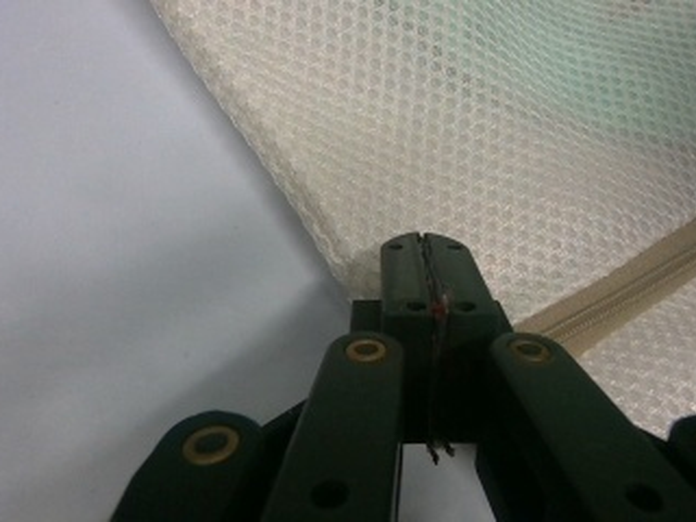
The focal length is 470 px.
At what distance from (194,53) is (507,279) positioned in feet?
0.322

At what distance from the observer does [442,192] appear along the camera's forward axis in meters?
0.124

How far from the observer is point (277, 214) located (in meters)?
0.118

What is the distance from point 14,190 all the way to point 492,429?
11.6 centimetres

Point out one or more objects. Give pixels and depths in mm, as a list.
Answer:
- zipper tape [620, 294]: 103 mm

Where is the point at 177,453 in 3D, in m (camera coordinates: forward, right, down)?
(0.057, -0.020, 0.023)

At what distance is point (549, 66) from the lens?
142 millimetres

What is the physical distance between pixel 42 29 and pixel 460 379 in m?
0.139

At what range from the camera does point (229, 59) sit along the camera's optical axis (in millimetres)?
127

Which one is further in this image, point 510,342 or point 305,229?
point 305,229

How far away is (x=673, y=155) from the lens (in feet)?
0.451

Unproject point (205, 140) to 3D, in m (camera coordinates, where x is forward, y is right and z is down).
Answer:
(0.123, -0.036, -0.031)

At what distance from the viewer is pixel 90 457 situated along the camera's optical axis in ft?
0.316

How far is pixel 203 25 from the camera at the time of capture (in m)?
0.128

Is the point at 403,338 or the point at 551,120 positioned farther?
the point at 551,120

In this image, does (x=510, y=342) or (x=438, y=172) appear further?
(x=438, y=172)

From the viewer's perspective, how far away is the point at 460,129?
0.426ft
